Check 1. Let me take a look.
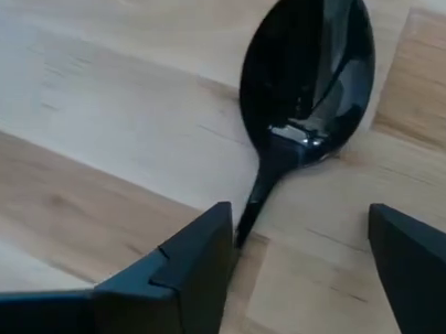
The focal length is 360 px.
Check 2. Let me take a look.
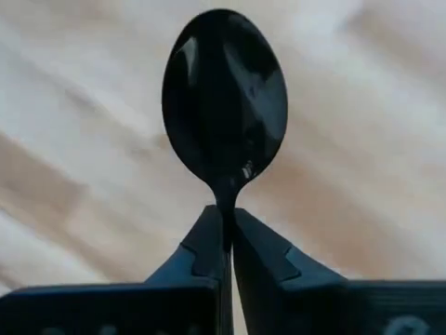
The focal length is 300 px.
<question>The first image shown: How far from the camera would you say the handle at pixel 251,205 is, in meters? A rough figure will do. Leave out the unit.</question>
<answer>0.12</answer>
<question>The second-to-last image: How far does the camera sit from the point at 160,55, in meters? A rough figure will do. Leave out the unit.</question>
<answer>0.13</answer>
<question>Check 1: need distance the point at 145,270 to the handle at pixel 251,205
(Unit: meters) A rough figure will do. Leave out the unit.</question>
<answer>0.05</answer>
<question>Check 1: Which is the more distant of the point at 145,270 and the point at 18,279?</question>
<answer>point at 18,279</answer>
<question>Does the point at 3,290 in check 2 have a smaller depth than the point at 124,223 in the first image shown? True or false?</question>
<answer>False</answer>
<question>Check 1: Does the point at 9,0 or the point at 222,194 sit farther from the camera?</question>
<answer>point at 9,0</answer>
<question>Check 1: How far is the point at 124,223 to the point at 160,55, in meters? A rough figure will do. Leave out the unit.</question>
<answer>0.06</answer>
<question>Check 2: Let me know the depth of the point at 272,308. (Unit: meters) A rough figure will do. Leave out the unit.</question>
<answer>0.06</answer>
